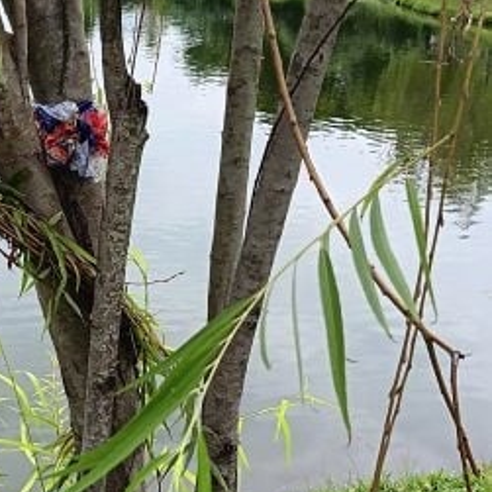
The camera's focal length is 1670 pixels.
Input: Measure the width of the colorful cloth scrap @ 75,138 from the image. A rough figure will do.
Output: 0.1 m
